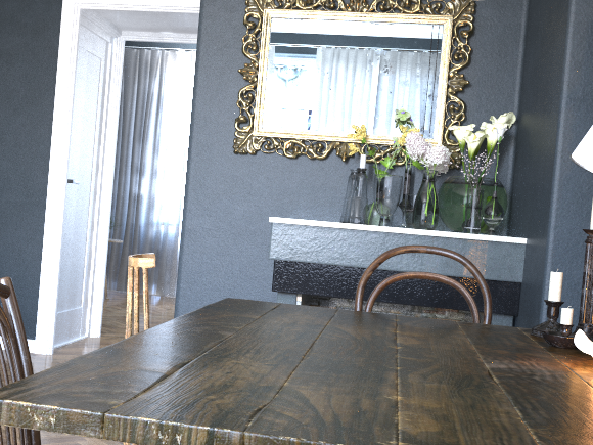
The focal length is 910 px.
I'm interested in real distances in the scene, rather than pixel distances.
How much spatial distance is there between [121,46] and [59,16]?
94 cm

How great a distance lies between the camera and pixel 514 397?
139cm

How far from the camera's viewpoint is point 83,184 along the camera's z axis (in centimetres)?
615

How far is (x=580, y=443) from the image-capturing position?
1.11m

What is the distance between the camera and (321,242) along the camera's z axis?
3.66 metres

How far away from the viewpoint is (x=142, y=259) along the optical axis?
2.00 m

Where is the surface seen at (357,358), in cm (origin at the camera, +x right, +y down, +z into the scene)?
(11, 24, 163)

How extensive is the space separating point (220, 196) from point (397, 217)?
83 cm

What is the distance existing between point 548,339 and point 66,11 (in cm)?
427

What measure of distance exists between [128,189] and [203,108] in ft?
20.0

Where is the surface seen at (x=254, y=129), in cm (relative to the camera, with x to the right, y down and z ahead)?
(-20, -44, 427)

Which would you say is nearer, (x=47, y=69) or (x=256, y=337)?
(x=256, y=337)

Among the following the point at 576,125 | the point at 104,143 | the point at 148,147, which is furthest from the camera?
the point at 148,147

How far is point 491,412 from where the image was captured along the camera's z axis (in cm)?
125

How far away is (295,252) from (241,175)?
2.52 ft

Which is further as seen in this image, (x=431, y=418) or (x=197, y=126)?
(x=197, y=126)

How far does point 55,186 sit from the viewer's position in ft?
18.2

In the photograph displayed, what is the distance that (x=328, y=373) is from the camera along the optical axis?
143cm

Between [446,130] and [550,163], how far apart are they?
1.04 meters

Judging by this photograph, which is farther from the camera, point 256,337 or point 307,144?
point 307,144

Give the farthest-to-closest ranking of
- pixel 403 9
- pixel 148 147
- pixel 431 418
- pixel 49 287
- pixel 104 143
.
pixel 148 147, pixel 104 143, pixel 49 287, pixel 403 9, pixel 431 418

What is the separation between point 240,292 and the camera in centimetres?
430

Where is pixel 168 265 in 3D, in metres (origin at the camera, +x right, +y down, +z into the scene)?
(-1.45, 0.49, 10.19)
